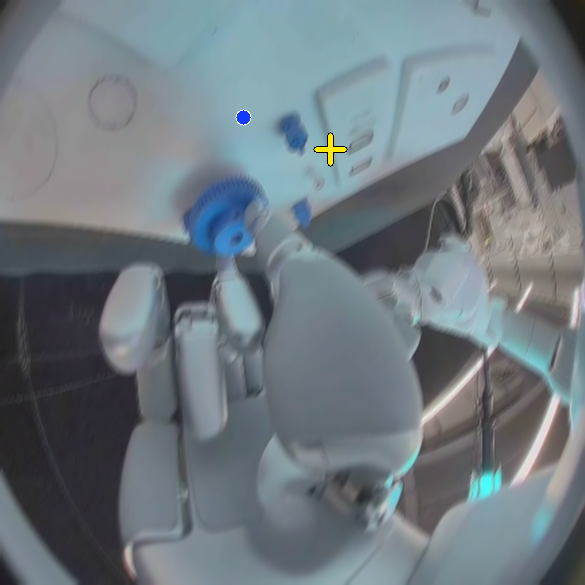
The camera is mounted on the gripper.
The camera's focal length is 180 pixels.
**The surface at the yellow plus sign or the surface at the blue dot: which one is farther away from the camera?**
The surface at the yellow plus sign.

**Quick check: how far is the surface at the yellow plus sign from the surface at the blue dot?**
0.080 m.

